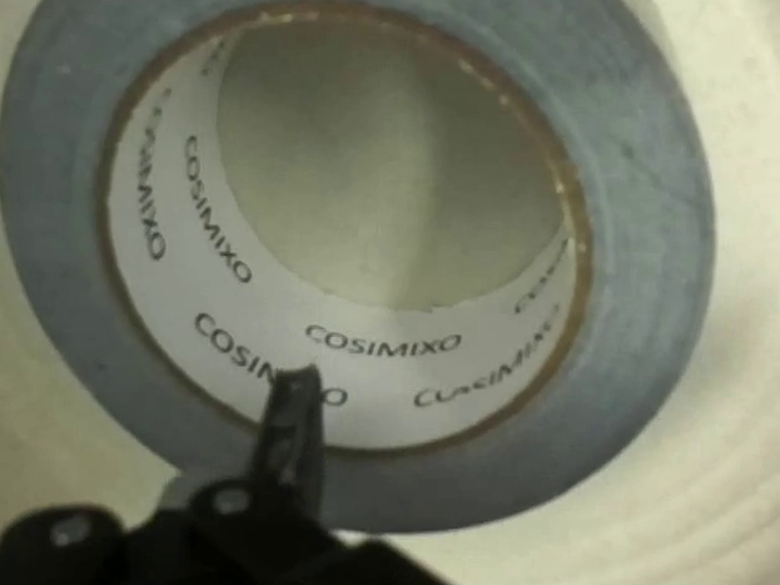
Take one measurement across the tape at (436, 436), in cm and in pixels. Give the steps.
Physical size ≈ 12.2 cm
Edges: (11, 63), (701, 321)
Size in pixels = √((701 - 11)² + (321 - 63)²) = 737 px
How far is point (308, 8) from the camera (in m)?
0.14
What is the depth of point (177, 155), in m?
0.19
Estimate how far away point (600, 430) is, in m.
0.16
